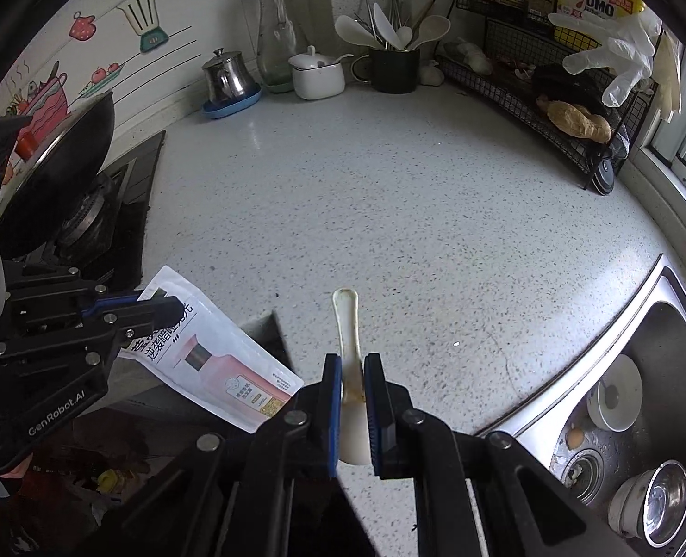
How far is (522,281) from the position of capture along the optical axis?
207 millimetres

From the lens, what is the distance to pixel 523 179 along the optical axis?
28.7cm

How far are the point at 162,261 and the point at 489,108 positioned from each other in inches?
21.42

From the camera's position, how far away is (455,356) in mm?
187

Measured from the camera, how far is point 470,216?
10.25 inches

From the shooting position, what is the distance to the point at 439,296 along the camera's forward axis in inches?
8.28

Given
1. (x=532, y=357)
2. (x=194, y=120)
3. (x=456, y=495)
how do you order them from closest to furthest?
(x=456, y=495) < (x=532, y=357) < (x=194, y=120)

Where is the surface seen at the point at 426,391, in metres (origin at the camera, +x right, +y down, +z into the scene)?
(0.059, 0.079, 0.179)

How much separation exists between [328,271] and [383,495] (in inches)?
6.87

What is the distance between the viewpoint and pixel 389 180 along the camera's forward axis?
295 millimetres

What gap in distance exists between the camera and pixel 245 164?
331 millimetres

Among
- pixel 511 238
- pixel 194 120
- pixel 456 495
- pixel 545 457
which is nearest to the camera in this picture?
pixel 456 495

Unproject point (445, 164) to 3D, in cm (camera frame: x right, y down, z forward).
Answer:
(12.3, -14.0, 30.6)

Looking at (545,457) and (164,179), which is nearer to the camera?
(545,457)

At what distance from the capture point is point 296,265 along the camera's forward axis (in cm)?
24.1

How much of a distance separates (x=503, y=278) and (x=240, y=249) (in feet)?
0.787

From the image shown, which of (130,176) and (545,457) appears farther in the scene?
(130,176)

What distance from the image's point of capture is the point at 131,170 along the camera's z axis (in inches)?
14.53

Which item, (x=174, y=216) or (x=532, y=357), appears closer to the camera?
(x=532, y=357)

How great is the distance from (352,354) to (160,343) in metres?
0.108

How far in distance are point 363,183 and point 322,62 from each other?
266 millimetres

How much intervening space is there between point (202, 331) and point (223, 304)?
9.0 cm

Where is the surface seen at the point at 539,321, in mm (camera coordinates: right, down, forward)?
(162, 34, 189)
